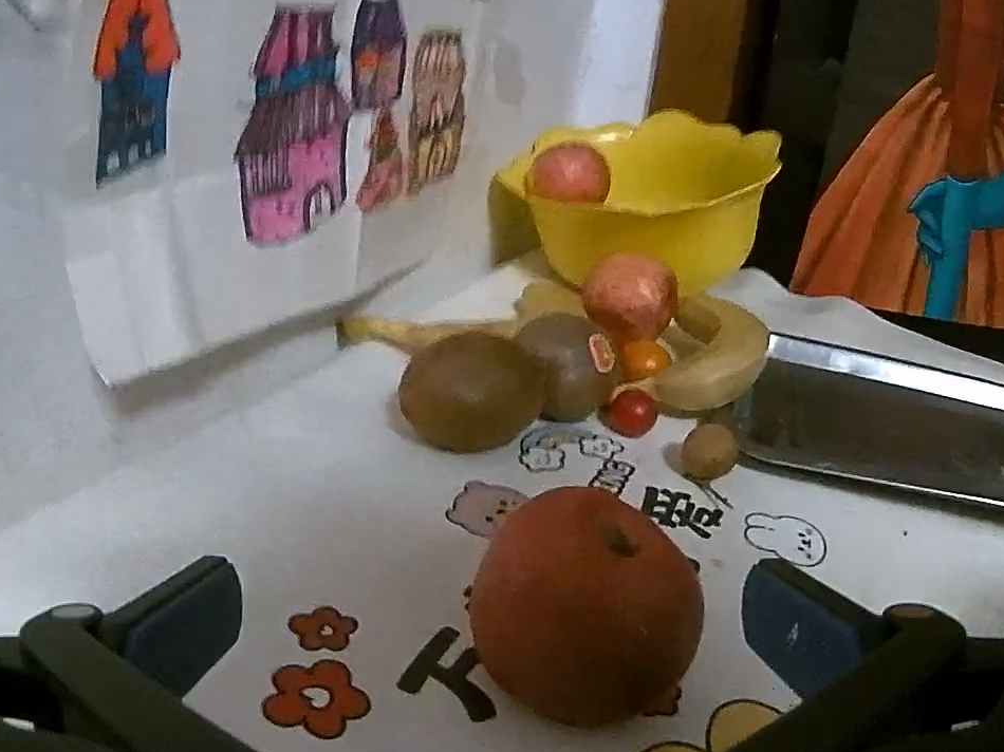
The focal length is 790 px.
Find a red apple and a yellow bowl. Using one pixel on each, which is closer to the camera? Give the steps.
Red apple: at (570, 173), depth ≈ 57.6 cm
Yellow bowl: at (687, 183), depth ≈ 66.1 cm
Comparison: 57.6 < 66.1
Answer: red apple
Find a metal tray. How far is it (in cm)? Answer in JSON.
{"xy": [834, 411], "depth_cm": 46.1}
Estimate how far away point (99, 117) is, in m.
0.246
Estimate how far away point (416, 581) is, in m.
0.275
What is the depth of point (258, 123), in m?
0.326
